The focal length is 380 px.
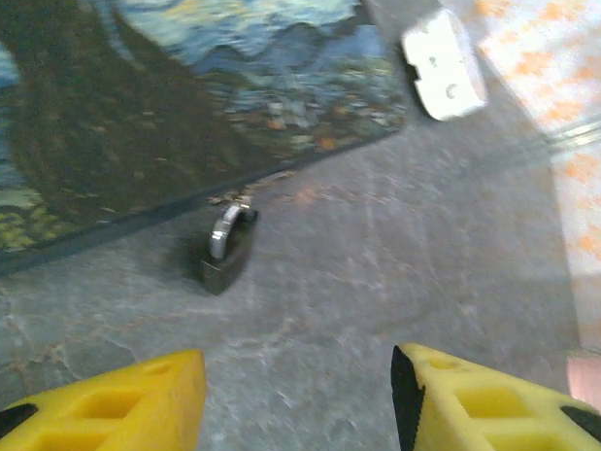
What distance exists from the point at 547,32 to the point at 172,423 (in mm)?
660

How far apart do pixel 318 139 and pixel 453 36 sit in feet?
0.835

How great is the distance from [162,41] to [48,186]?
0.150ft

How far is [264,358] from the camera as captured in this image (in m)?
0.181

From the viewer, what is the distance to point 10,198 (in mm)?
65

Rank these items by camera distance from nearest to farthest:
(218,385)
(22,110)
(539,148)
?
(22,110) < (218,385) < (539,148)

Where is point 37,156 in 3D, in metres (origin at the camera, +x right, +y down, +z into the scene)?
(-0.048, -0.013, 0.069)

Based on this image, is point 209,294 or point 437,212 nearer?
point 209,294

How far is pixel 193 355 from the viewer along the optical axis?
0.086 m

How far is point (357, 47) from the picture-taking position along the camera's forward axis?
15.6 cm

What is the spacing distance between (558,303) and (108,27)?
609mm

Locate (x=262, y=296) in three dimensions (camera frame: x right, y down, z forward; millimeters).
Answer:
(-19, 35, 189)

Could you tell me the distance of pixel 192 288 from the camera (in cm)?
16.4

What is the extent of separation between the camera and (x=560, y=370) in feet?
1.535

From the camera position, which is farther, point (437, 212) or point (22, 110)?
point (437, 212)

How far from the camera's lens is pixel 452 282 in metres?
0.328

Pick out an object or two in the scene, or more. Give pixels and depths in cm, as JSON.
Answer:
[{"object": "blue painted tin", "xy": [162, 97], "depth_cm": 8.9}, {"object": "padlock", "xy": [225, 248], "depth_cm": 14.7}]

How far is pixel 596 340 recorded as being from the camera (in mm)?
587
